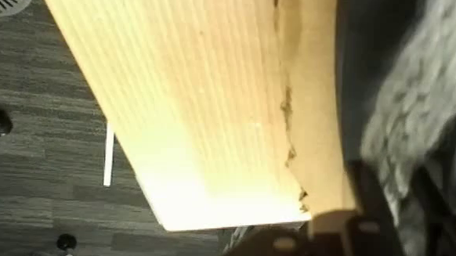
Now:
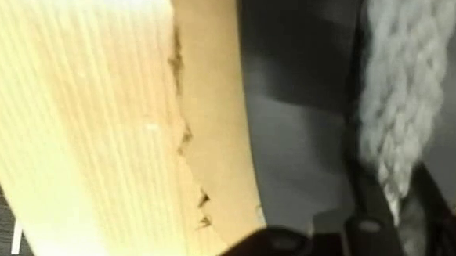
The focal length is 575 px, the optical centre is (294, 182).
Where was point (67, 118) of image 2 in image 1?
[189, 123]
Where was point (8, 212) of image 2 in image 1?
[97, 149]
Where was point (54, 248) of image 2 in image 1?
[174, 216]
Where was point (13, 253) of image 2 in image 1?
[105, 184]
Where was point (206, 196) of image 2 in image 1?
[307, 193]
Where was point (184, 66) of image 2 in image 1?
[295, 113]
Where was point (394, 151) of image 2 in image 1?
moved
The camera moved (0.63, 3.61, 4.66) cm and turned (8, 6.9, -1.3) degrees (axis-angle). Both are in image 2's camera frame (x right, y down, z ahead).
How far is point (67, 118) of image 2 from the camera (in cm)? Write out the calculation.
Match in image 1: (189, 123)
Lens distortion: small
Without the rotation = (189, 123) rotated by (-8, -6.9, 1.3) degrees = (117, 200)
Parallax in y = 200 - 118 = 82 px
Pixels from centre = 200 - 182 = 18 px
Depth = (focal length × move down - pixels from centre × move ahead) / parallax = (575 × 3.61 - 18 × 4.66) / 82 = (2075.75 - 83.88) / 82 = 1991.87 / 82 = 24.3 cm
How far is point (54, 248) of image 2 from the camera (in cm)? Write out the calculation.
Match in image 1: (174, 216)
Lens distortion: small
Without the rotation = (174, 216) rotated by (-8, -6.9, 1.3) degrees = (95, 297)
Parallax in y = 297 - 248 = 49 px
Pixels from centre = 297 - 182 = 115 px
Depth = (focal length × move down - pixels from centre × move ahead) / parallax = (575 × 3.61 - 115 × 4.66) / 49 = (2075.75 - 535.9) / 49 = 1539.85 / 49 = 31.4 cm
